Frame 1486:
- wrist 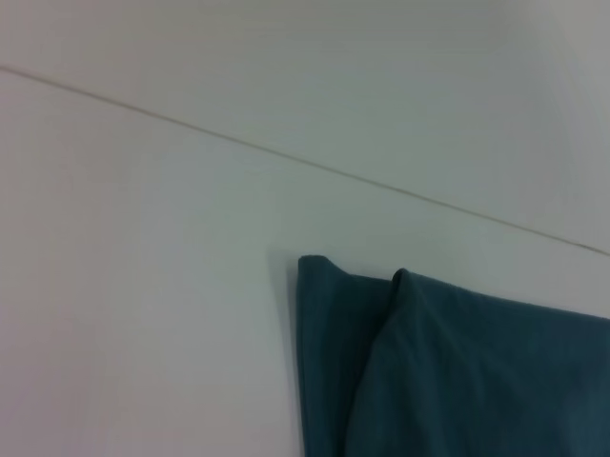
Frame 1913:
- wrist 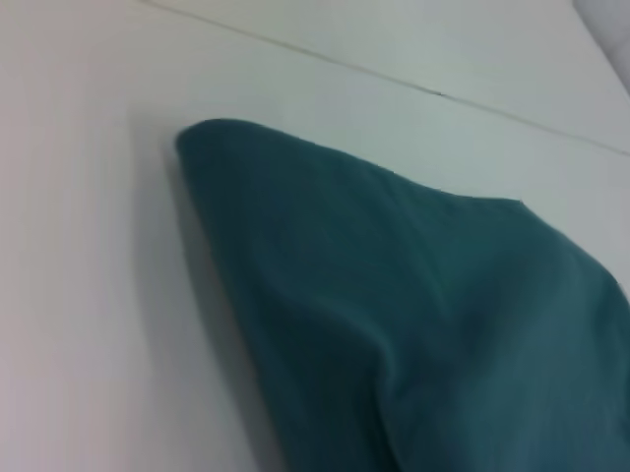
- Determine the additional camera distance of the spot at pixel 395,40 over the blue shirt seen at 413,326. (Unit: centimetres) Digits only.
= 17.3
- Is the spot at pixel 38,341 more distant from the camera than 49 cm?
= No
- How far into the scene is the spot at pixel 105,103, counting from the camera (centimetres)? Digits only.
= 26.4
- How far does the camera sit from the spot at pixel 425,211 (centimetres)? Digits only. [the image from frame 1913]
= 36.3
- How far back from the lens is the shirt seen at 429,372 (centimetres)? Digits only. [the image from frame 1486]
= 25.6
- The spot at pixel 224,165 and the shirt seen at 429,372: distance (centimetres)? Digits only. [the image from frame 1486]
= 14.3
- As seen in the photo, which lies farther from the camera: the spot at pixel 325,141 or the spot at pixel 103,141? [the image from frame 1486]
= spot at pixel 325,141
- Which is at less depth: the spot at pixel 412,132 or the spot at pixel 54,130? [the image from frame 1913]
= spot at pixel 54,130
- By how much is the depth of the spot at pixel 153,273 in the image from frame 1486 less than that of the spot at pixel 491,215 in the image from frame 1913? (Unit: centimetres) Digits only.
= 16.6
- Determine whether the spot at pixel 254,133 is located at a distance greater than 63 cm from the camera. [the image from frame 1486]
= No
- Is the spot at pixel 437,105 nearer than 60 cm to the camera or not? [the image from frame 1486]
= Yes
